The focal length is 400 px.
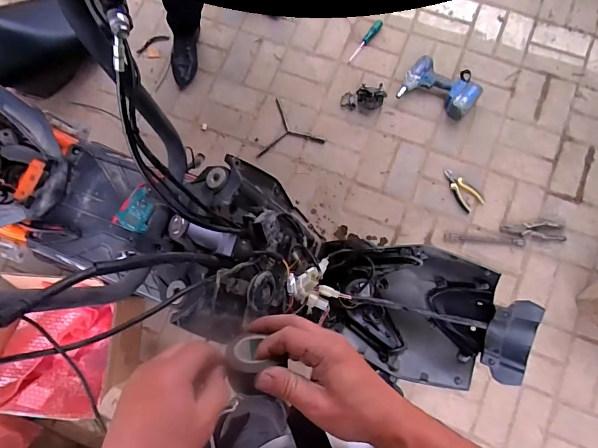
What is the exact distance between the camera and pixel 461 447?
0.296 metres

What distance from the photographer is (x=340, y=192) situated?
1.358 metres

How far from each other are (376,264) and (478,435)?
0.852 meters

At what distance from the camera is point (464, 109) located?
1.279 metres

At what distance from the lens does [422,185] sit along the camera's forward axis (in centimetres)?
135.4

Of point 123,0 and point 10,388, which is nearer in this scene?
point 123,0

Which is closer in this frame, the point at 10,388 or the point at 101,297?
the point at 101,297

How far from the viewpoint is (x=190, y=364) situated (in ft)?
1.012

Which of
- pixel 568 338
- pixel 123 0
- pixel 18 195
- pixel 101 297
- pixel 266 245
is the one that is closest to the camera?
pixel 123 0

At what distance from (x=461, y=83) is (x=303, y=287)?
1003mm

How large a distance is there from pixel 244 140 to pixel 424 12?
785 millimetres

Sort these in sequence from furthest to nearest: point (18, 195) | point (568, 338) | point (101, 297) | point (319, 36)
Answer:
point (319, 36), point (568, 338), point (18, 195), point (101, 297)

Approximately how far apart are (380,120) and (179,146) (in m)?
1.018

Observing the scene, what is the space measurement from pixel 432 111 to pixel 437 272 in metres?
0.774

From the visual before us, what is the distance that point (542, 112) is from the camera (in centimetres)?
136.5

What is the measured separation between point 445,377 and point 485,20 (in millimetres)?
1249

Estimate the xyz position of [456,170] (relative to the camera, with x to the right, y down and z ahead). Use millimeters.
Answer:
(530, -180, 1336)

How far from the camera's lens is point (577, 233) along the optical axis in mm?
1321

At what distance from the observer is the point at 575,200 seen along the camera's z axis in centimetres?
132.3

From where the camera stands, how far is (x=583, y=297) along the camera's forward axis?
124.5cm

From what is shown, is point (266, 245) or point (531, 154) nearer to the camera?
point (266, 245)

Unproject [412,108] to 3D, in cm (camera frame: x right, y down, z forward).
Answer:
(39.0, -39.8, 136.2)

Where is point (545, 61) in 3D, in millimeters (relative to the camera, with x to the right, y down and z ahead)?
(853, -564, 1373)
